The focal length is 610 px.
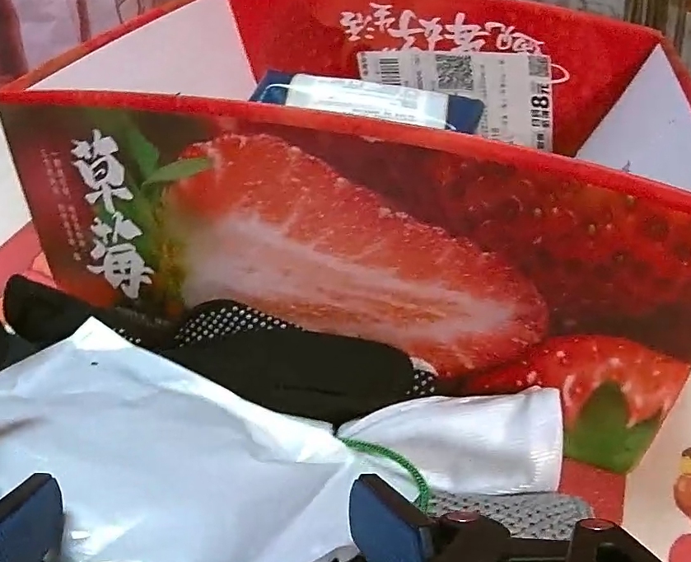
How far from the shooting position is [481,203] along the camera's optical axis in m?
0.198

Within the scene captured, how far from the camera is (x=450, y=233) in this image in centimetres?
20.9

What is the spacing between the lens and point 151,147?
0.752ft

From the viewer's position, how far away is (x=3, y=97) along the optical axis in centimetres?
24.3

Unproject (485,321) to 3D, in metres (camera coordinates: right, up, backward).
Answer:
(0.053, -0.014, -0.226)

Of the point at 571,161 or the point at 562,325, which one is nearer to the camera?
the point at 571,161

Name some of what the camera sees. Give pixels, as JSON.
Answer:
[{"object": "green cord", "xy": [414, 475]}, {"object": "white pouch", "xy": [168, 473]}]

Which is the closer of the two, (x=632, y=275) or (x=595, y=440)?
(x=632, y=275)

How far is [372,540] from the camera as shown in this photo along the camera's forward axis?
0.114 m

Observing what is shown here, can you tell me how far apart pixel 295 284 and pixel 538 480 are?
0.122 meters

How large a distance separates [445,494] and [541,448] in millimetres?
39

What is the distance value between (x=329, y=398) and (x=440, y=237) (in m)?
0.076

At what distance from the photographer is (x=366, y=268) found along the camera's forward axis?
23.1 cm

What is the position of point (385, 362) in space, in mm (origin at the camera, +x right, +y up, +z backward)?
(16, -32, -240)

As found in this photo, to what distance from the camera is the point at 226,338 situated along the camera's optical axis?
0.255 metres

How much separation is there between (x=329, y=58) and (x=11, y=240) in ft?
0.844

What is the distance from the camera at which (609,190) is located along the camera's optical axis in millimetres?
178

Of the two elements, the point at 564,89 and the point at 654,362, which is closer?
the point at 654,362
